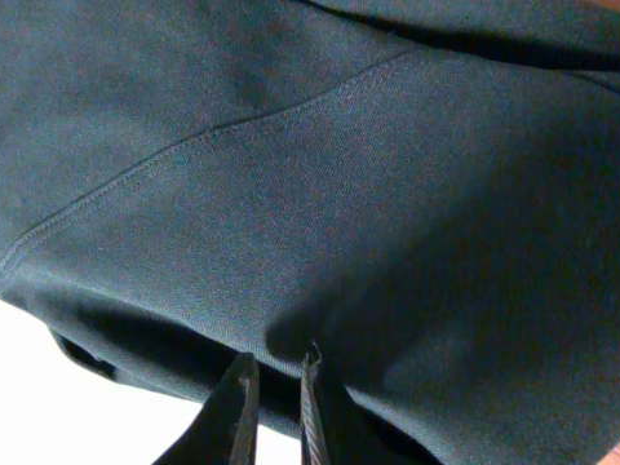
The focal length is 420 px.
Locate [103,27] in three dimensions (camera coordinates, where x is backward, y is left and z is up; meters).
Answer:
(-0.142, 0.073, 0.073)

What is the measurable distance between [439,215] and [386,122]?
31mm

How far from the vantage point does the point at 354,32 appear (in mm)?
114

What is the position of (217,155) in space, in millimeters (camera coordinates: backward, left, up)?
(-142, 32, 26)

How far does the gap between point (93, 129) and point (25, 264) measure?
0.237 ft

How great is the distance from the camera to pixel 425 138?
0.118m

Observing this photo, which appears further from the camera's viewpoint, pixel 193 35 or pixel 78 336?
pixel 78 336

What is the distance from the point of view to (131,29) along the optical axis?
139mm

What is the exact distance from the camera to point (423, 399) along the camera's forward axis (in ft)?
0.418

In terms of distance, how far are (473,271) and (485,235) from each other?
11 mm

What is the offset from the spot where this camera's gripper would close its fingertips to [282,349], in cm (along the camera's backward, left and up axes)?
(-4.1, 0.2, -0.3)

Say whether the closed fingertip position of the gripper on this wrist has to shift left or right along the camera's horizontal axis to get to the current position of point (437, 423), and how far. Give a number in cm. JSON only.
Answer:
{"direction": "right", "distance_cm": 4.4}

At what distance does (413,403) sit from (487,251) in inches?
1.98

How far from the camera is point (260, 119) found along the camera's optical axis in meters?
0.133

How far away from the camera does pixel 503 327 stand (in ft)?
0.398

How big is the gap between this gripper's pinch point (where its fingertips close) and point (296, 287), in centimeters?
4.5

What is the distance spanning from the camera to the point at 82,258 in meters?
0.165

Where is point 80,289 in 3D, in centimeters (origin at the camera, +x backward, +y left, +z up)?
(-17.3, 9.8, -2.5)

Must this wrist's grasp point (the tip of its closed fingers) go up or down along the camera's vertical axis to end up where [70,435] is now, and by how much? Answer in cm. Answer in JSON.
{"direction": "down", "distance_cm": 9.4}

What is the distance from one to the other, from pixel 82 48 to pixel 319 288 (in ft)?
0.406

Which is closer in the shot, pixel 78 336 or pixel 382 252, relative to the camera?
pixel 382 252

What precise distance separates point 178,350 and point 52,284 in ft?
0.225

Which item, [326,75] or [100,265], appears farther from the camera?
[100,265]

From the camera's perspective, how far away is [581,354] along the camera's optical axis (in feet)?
0.381

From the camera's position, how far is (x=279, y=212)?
13.8cm
